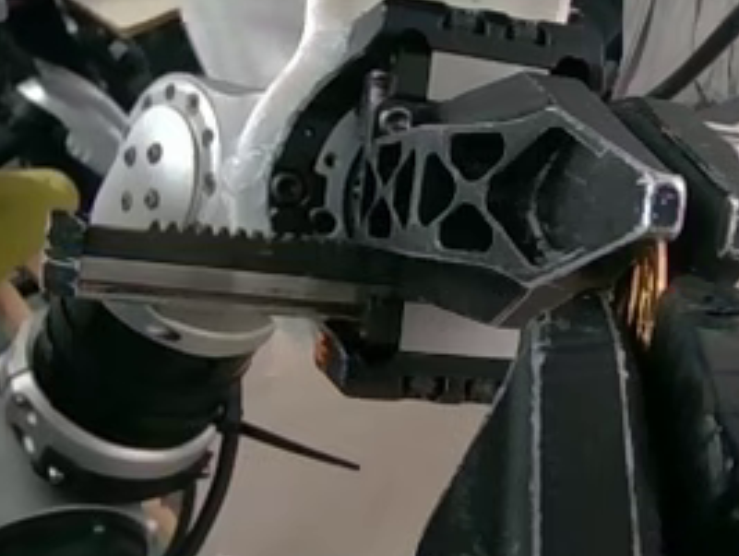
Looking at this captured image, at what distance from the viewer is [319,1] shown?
0.658ft

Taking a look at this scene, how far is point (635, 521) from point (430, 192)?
82mm

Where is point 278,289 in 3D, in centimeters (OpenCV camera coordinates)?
(-1.2, 0.1, 15.0)

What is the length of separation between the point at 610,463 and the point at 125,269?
9.5cm

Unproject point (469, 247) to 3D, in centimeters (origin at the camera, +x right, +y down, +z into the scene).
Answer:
(1.2, -0.4, 13.3)

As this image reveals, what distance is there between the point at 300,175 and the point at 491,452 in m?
0.125

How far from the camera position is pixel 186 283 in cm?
14.8

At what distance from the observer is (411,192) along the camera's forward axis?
14.7 cm

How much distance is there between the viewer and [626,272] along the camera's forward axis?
0.095 metres

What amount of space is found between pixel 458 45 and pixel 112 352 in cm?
18.7

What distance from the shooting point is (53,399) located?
0.348 metres

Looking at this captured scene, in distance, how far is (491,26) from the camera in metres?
0.188

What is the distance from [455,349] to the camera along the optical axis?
170mm

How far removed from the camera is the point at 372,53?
0.184 m

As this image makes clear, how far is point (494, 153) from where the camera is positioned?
0.407 ft

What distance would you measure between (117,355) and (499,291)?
0.762 feet

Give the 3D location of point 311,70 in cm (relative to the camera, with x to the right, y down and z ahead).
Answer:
(-1.0, -3.9, 19.6)
